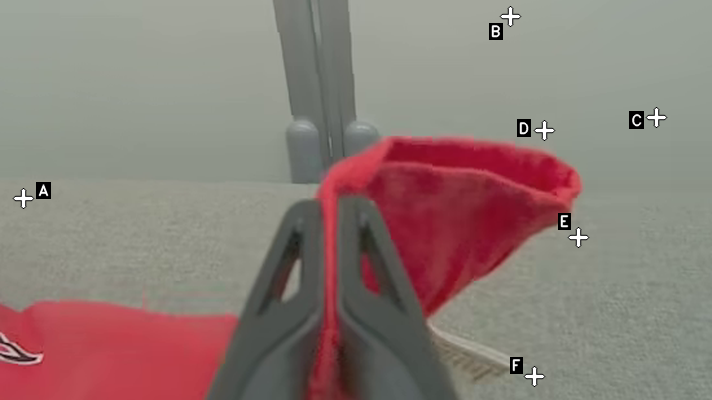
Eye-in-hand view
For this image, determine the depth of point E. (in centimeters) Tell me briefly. The depth is 39.6 cm.
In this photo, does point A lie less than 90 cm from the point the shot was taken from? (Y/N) Y
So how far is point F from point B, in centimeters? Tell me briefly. Around 40.3 cm, point to point.
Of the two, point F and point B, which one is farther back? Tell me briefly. Point B is further.
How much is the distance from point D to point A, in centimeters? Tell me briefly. Straight line: 50.9 cm.
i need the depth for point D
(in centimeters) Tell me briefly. About 69.4 cm from the camera.
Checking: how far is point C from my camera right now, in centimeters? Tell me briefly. 66.6 cm, roughly.
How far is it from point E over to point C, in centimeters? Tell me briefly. That's roughly 33.7 cm.
